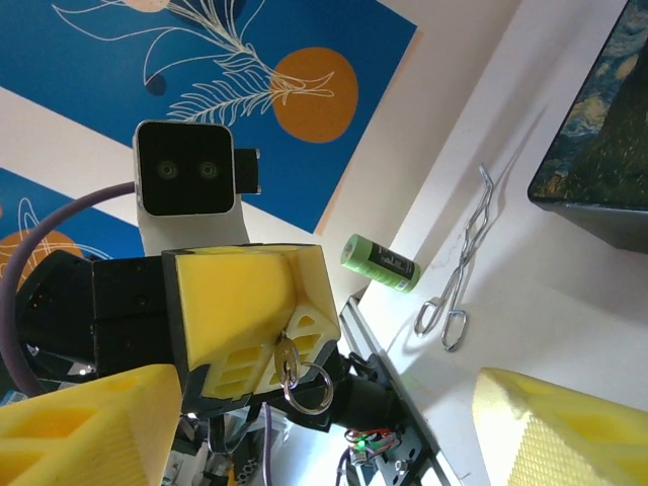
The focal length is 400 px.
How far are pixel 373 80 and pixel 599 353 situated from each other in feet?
1.892

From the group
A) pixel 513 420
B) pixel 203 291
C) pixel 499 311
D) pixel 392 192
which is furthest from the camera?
pixel 392 192

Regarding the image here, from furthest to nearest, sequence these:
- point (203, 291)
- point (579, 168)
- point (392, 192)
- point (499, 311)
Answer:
point (392, 192), point (499, 311), point (579, 168), point (203, 291)

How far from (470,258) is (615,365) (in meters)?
0.221

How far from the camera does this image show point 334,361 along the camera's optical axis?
43.7 centimetres

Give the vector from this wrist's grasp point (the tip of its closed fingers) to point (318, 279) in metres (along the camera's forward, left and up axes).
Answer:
(0.029, 0.002, 0.022)

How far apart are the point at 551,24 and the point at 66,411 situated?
2.230ft

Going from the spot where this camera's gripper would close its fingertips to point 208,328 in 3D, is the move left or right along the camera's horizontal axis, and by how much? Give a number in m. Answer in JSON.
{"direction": "left", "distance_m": 0.033}

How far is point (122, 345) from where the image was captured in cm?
15.5

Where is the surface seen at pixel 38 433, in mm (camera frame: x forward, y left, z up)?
(69, 49, -33)

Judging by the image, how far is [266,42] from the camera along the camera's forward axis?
0.678 metres

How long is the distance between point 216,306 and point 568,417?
0.278 ft

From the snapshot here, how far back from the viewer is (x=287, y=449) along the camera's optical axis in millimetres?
759

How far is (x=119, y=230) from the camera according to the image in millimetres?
708

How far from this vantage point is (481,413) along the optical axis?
9.0cm

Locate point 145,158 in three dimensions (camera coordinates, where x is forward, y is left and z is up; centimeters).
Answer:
(17.2, 7.7, 3.7)

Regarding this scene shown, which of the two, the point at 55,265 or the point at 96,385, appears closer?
the point at 96,385

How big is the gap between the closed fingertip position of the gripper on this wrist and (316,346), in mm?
39

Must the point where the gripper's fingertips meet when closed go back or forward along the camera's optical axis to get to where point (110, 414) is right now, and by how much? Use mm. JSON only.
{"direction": "back", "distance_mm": 26}

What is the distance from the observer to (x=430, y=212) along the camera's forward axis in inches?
25.09

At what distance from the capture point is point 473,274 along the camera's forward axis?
0.459m

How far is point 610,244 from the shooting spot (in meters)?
0.307

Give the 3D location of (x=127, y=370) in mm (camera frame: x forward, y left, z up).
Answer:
(153, 76, -49)

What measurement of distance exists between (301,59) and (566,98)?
42.8 centimetres

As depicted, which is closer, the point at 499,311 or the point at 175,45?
the point at 499,311

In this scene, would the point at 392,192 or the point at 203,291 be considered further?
the point at 392,192

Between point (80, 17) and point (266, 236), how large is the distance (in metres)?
0.470
